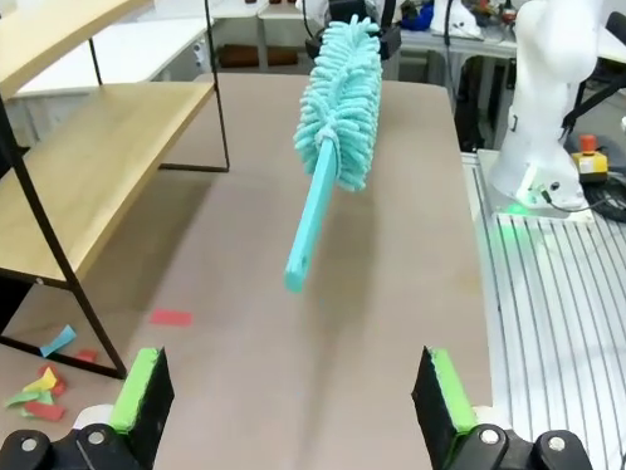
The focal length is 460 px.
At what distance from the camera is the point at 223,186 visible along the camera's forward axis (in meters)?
0.714

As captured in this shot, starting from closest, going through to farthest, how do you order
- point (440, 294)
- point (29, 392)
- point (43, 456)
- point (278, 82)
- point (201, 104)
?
point (43, 456), point (29, 392), point (440, 294), point (201, 104), point (278, 82)

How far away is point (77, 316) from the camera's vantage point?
519mm

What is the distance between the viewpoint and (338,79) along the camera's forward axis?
1.396ft

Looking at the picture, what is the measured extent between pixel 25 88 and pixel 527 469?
4.698 ft

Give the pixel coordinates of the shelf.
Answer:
(94, 169)

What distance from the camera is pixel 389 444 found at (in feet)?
1.345

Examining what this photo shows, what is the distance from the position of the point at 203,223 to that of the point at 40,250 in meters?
0.290

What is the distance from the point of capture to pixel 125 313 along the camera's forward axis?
0.525 meters

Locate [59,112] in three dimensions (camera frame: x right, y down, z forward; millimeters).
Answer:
(-738, -359, 1160)

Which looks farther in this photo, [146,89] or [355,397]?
[146,89]

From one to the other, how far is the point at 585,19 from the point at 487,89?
5.998 ft

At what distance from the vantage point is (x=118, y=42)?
4.380ft

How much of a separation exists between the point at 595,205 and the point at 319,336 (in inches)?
29.19

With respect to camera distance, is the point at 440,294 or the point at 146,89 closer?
the point at 440,294

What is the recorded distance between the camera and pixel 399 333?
0.508 m

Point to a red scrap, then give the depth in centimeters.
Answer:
(171, 317), 52.3 centimeters

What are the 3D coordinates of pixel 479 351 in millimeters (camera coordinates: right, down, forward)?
(190, 132, 486)

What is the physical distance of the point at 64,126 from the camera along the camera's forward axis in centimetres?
55.9
